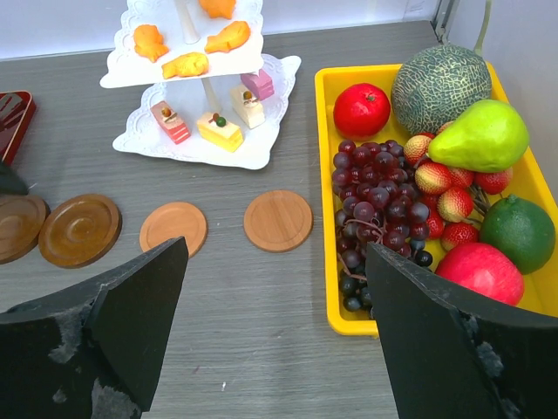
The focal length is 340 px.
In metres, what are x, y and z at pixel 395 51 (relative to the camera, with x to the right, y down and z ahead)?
(0.204, -0.280, 0.601)

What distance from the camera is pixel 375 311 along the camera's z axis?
5.29 inches

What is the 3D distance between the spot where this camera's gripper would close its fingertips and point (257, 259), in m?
0.28

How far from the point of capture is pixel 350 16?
2.169 feet

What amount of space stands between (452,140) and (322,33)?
0.41 meters

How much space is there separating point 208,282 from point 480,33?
1.609 ft

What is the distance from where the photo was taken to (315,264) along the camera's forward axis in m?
0.41

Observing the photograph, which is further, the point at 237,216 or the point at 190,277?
the point at 237,216

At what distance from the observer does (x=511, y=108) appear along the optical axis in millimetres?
332

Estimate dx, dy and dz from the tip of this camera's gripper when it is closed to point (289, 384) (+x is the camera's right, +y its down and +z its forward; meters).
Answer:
(0.012, 0.162, 0.199)

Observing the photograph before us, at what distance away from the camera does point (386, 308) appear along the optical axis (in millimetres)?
121

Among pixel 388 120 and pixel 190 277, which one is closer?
pixel 190 277

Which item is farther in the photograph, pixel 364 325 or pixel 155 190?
pixel 155 190

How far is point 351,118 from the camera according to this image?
1.492 feet

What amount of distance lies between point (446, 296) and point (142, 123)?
21.57 inches

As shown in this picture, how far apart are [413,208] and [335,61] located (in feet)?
1.23

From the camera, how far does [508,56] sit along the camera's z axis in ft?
1.56

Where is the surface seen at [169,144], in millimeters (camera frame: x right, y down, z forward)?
(-172, -100, 527)

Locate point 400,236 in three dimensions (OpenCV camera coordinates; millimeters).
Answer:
(115, 26, 327)

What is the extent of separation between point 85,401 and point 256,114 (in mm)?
471

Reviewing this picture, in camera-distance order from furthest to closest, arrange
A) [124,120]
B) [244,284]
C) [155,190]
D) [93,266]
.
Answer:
[124,120], [155,190], [93,266], [244,284]

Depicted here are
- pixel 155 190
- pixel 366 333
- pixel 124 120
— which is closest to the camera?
pixel 366 333

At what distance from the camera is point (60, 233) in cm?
45.6

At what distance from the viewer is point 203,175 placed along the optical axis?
0.49m

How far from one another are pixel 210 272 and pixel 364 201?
0.20 m

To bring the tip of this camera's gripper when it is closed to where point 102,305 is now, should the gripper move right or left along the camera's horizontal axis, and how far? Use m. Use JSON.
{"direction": "left", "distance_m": 0.040}

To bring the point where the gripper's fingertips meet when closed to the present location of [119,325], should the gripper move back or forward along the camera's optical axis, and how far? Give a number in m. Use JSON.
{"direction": "back", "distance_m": 0.058}
